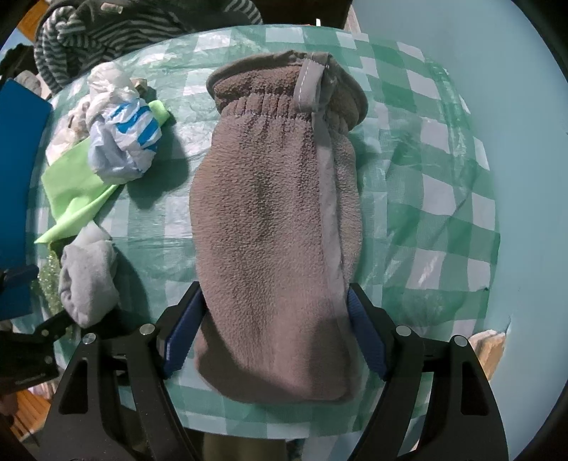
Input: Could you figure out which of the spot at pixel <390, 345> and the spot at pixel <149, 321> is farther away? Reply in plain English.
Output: The spot at pixel <149, 321> is more distant.
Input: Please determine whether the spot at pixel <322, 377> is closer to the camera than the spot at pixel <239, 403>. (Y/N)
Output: Y
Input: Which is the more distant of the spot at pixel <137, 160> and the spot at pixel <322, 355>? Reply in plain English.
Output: Looks like the spot at pixel <137, 160>.
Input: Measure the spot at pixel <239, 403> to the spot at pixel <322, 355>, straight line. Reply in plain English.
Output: About 9.7 centimeters.
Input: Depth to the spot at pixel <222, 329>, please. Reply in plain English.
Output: 9.5 centimeters, roughly.
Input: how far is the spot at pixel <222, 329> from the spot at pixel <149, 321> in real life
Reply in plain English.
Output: About 8.4 centimeters, straight-line.
